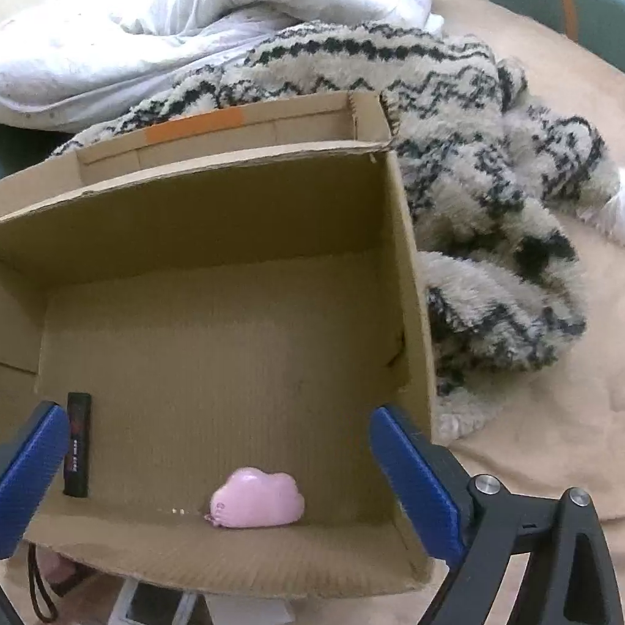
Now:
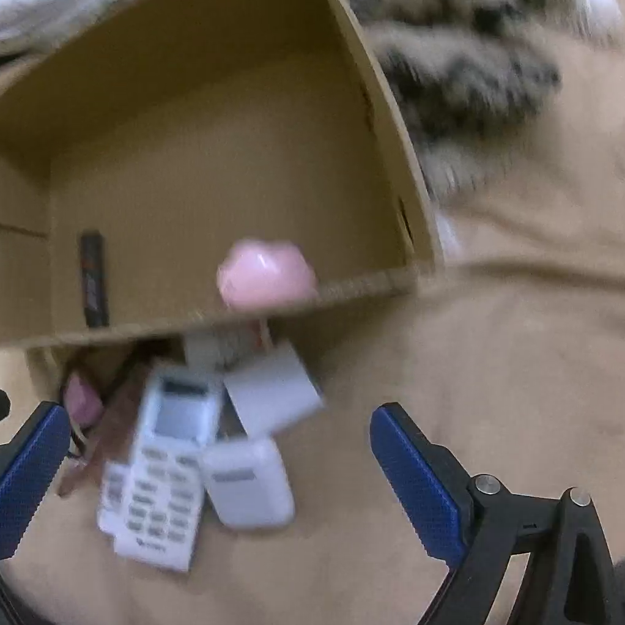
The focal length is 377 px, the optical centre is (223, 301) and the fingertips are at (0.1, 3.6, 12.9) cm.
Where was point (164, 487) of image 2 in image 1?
out of view
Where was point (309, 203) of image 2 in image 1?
[312, 432]
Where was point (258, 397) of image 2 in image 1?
[234, 615]
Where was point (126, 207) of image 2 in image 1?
[123, 377]
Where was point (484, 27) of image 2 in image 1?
[527, 259]
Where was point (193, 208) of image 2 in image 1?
[193, 403]
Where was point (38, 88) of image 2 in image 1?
[49, 225]
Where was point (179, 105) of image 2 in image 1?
[198, 277]
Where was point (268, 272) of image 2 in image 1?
[260, 496]
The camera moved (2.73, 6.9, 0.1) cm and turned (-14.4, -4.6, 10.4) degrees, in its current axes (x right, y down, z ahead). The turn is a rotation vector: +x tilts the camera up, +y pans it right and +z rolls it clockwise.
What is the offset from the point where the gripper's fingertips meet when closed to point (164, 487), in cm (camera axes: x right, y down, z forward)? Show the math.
Same point in image 1: out of view, so can't triangulate
Estimated depth: about 18.6 cm
Right of the camera: about -3.2 cm
Down from the camera: about 10.1 cm
From the fingertips = (right, down, depth) - fingertips = (-3.2, 10.1, 18.6) - (0.1, 3.6, 12.9) = (-3.3, 6.5, 5.7) cm
Between the fingers? no
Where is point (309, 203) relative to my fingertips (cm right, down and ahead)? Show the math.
Same point in image 1: (312, 432)
Lens distortion: too large to triangulate
Estimated depth: about 21.5 cm
Right of the camera: about 5.1 cm
Down from the camera: about -5.8 cm
From the fingertips = (right, down, depth) - fingertips = (5.1, -5.8, 21.5) - (0.1, 3.6, 12.9) = (5.0, -9.4, 8.6) cm
Between the fingers? no
